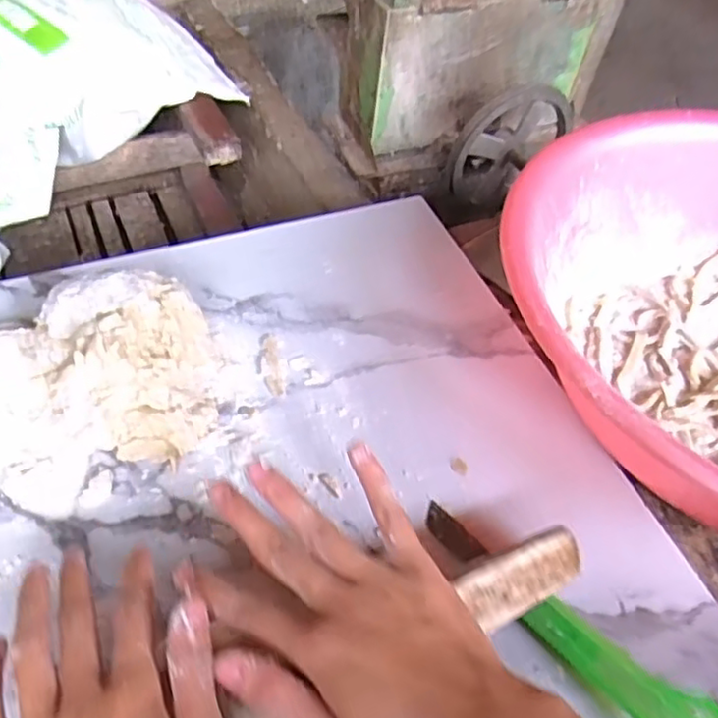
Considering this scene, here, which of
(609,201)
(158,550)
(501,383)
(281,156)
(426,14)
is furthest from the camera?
(281,156)

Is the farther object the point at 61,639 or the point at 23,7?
the point at 23,7

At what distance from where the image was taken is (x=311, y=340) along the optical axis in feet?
1.698

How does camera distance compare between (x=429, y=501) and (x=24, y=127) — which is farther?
(x=24, y=127)

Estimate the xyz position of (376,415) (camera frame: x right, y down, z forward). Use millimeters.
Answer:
(12, 40, 480)

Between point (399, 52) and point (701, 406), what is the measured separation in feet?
1.958

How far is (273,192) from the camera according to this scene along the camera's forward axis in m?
1.158

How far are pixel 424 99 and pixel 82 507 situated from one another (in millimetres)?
745

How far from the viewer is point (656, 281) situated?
605 millimetres

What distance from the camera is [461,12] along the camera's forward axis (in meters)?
0.860

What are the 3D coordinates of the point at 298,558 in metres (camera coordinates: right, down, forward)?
(-0.031, 0.101, 0.345)

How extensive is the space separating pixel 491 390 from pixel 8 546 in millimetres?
334

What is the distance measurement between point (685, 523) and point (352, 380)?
0.245 m

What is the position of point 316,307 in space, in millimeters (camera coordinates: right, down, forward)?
(-34, -41, 541)

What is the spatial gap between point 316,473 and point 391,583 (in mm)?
126

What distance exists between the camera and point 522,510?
443 millimetres

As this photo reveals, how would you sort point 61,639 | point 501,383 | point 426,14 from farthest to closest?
point 426,14 → point 501,383 → point 61,639

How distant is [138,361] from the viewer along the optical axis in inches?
17.65

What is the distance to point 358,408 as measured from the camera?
482mm

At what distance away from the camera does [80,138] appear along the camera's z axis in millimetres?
924

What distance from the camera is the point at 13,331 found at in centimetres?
46.2

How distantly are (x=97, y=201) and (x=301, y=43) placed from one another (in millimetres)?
714

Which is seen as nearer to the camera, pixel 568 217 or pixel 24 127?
pixel 568 217
